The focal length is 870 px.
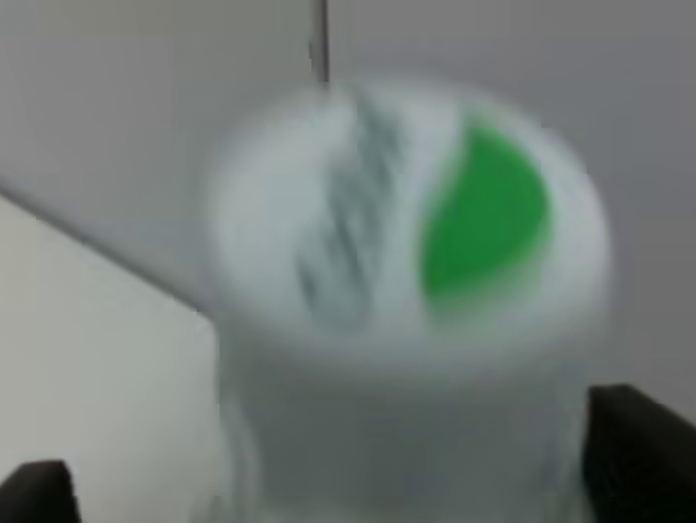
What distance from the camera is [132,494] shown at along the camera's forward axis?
0.25m

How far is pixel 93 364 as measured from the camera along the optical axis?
0.29 meters

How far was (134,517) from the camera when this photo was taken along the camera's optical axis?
0.25 metres

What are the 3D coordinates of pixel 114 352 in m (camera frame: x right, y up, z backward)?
(-0.078, -0.031, -0.294)

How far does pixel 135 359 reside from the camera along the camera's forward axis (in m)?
0.29

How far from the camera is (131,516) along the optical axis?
0.25m

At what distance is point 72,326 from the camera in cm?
30.1

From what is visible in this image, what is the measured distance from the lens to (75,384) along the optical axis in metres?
0.28

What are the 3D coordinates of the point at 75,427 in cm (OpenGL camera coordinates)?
(-8.3, -5.1, -26.8)

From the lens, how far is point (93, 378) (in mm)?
284

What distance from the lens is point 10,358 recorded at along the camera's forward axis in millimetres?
288
